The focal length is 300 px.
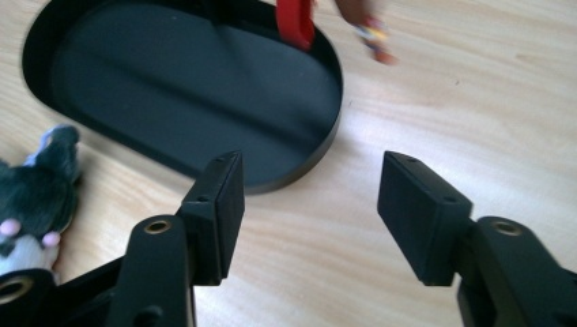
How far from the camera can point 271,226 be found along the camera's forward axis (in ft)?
0.710

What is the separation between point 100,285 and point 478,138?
242 mm

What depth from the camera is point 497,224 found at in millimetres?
70

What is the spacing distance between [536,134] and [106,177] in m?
0.335

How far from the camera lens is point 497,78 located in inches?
9.03

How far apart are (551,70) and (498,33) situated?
4.8 cm

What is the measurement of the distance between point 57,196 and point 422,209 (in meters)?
0.247

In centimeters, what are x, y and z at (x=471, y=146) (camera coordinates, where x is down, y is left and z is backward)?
(-1.2, -13.5, -21.6)

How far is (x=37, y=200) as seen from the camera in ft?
0.678

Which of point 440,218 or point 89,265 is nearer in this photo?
point 440,218

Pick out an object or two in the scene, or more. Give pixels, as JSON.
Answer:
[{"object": "red charm", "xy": [295, 23]}]

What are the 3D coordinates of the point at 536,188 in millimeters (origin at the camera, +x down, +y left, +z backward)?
(17, -171, -202)

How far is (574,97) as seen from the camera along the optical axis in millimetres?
217

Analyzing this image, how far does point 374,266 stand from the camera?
0.655 ft

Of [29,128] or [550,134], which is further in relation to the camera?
[29,128]

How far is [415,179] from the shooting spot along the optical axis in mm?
85

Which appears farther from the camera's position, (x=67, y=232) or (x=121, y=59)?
(x=121, y=59)

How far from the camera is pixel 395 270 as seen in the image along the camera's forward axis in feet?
0.647
